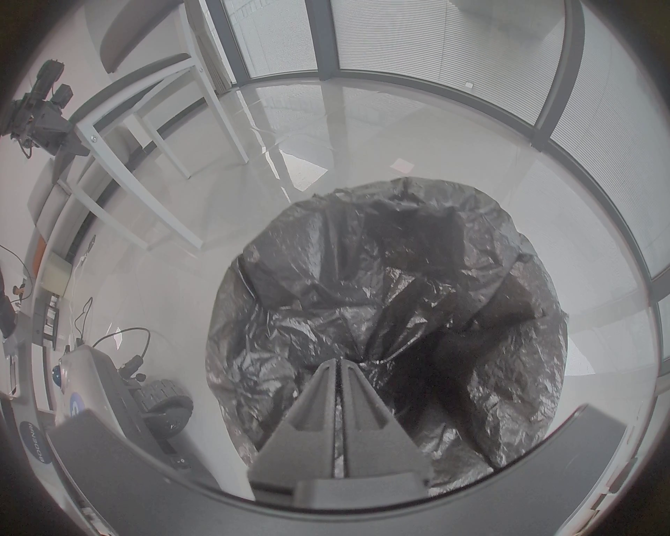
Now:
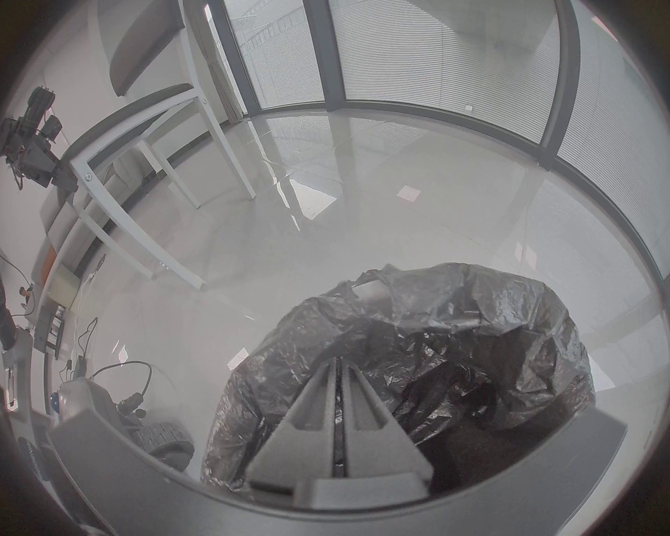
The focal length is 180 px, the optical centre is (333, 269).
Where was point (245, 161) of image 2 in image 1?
[235, 130]
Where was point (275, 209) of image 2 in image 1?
[267, 175]
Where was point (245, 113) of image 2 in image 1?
[234, 83]
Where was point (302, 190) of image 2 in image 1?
[292, 161]
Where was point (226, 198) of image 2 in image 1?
[217, 166]
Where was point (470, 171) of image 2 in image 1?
[460, 144]
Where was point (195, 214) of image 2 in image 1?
[186, 184]
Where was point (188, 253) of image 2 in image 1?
[182, 221]
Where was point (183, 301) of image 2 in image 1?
[178, 267]
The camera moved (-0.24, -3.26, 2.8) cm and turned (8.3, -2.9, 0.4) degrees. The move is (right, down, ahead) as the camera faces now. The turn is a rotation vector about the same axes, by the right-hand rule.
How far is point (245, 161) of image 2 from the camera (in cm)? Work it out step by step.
Same point in image 1: (235, 130)
Lens distortion: too large to triangulate
Depth by eye ≈ 85.2 cm
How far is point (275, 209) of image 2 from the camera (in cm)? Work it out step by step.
Same point in image 1: (267, 175)
Lens distortion: too large to triangulate
Depth by eye ≈ 53.9 cm
